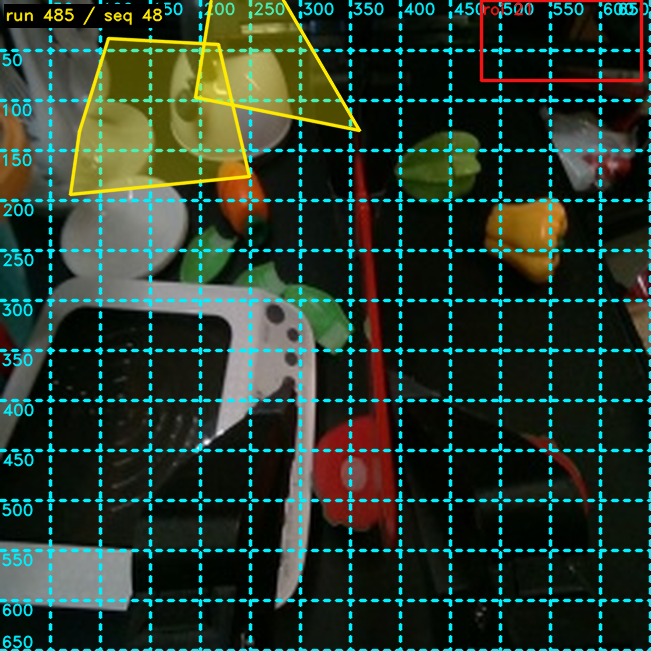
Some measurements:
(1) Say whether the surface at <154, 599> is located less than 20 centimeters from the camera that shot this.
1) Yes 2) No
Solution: 1) Yes
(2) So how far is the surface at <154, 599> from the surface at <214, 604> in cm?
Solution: 1.1 centimeters
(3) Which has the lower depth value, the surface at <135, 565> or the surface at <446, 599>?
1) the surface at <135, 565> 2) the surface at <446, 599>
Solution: 1) the surface at <135, 565>
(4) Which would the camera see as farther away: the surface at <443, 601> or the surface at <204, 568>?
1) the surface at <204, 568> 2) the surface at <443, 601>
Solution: 2) the surface at <443, 601>
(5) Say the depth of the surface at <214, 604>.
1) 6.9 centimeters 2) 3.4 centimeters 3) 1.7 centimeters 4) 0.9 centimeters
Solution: 1) 6.9 centimeters
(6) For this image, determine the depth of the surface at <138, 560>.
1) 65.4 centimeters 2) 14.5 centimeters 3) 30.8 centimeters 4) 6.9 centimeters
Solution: 4) 6.9 centimeters
